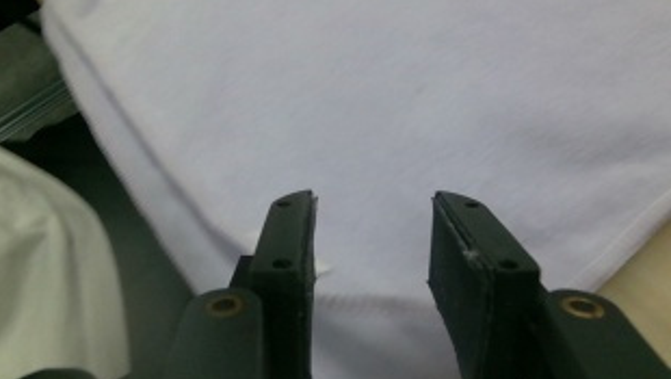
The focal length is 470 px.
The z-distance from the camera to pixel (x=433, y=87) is 224 millimetres.
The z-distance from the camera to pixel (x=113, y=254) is 266 millimetres.
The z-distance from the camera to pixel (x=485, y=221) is 92 millimetres.
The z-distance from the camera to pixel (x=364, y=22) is 259 millimetres.
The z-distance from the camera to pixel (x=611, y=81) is 208 millimetres.
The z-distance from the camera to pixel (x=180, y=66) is 266 millimetres.
